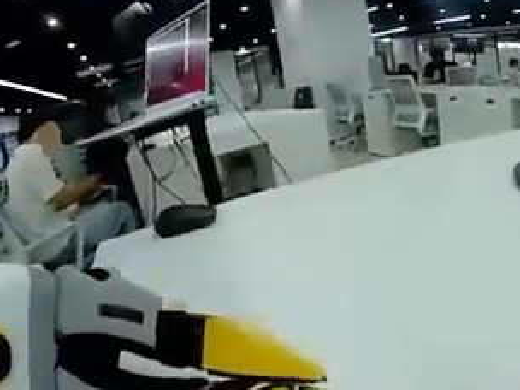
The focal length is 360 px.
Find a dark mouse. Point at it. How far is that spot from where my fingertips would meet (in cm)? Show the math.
Where the fingertips would meet: pixel (327, 384), depth: about 12.8 cm
Dark mouse: pixel (175, 221), depth: about 51.1 cm
Ahead = object depth - fingertip depth = 51.1 - 12.8 = 38.3 cm
Right of the fingertips: about -19.1 cm
Down from the fingertips: about -7.8 cm
Total distance = sqrt(ahead^2 + right^2 + down^2) = sqrt(38.3^2 + (-19.1)^2 + (-7.8)^2) = 43.5 cm
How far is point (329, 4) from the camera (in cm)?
381.8
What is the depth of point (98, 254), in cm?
48.9
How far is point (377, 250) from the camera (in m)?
0.374
